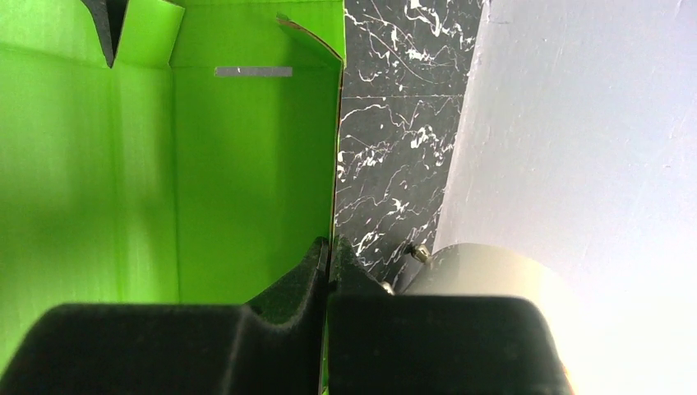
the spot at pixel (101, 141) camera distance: 13.7 cm
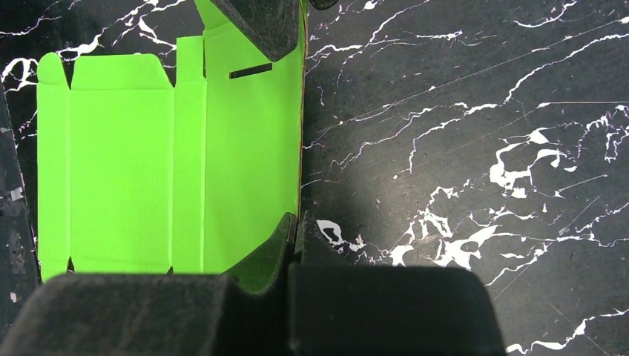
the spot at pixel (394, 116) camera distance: 19.8 cm
